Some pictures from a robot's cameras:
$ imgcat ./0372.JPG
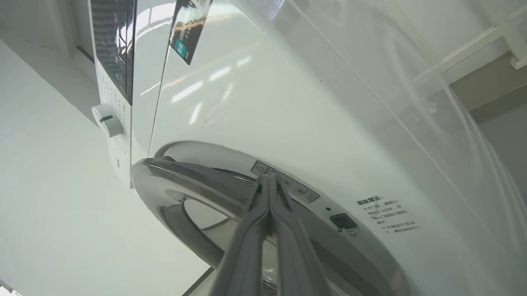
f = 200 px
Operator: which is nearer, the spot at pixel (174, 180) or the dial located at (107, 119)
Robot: spot at pixel (174, 180)
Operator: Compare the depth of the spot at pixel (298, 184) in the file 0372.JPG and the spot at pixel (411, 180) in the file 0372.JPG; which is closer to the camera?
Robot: spot at pixel (411, 180) in the file 0372.JPG
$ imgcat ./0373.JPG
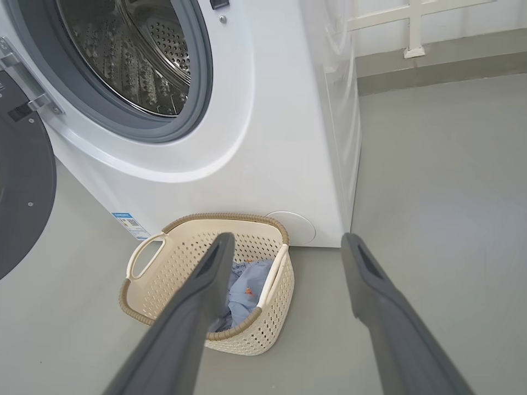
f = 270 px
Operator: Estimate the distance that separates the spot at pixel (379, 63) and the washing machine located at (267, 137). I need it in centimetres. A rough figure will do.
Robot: 85
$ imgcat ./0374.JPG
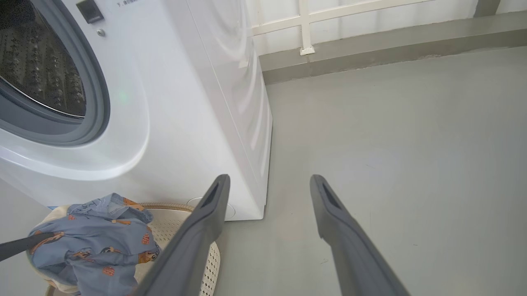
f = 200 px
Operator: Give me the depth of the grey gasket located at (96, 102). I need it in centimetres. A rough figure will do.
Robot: 29
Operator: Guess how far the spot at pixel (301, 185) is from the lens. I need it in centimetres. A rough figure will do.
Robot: 53
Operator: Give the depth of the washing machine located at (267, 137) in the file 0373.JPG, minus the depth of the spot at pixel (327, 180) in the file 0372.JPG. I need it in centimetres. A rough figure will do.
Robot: 22
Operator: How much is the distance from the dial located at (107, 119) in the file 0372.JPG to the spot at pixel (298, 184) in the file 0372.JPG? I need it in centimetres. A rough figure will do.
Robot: 32
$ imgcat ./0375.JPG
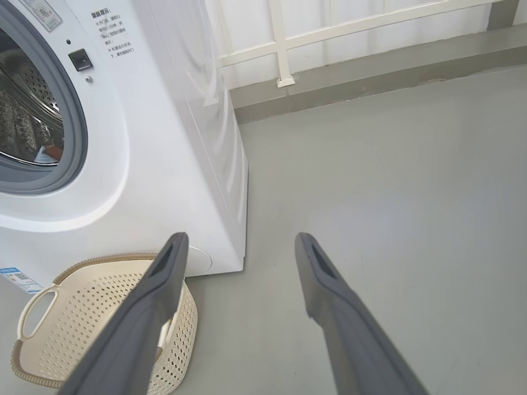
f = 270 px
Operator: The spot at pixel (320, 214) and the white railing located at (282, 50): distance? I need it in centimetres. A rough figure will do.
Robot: 73
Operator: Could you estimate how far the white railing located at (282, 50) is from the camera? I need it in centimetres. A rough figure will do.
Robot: 106
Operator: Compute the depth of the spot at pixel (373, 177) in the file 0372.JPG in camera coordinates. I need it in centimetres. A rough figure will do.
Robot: 15
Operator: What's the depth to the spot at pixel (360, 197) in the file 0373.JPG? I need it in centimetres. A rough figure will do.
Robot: 63
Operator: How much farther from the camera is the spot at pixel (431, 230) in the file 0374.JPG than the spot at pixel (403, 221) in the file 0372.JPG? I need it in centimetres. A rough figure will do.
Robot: 23
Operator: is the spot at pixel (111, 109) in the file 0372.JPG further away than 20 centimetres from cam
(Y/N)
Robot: Y
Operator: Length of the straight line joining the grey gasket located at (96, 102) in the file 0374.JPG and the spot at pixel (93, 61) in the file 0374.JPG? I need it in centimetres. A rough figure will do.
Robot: 7
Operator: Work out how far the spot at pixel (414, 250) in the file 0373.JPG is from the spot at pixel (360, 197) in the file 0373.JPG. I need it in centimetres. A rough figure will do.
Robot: 18
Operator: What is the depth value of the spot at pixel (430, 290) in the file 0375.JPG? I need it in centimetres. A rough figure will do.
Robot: 48
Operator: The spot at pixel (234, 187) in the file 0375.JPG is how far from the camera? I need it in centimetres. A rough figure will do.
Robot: 59
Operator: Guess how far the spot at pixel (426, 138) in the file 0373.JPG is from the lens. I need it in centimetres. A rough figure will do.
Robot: 71
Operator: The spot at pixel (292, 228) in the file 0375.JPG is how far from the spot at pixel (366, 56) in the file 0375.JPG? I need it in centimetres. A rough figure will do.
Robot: 95
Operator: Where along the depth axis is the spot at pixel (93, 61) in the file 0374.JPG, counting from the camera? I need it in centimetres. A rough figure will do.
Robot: 25
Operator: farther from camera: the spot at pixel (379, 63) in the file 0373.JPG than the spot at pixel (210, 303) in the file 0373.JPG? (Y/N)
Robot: Y
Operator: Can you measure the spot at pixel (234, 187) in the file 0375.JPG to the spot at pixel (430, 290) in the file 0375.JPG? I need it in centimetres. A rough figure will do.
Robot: 40
